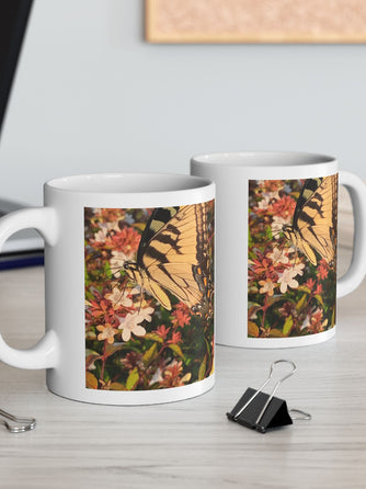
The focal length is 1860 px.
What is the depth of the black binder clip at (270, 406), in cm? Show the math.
Opposite edges: (227, 418), (294, 363)
Actual size ≈ 4.5 cm
Size in the image = sqrt((294 - 227)^2 + (418 - 363)^2) = 87 px
Depth = focal length * actual size / size in the image = 1860 * 4.5 / 87 = 96.2 cm
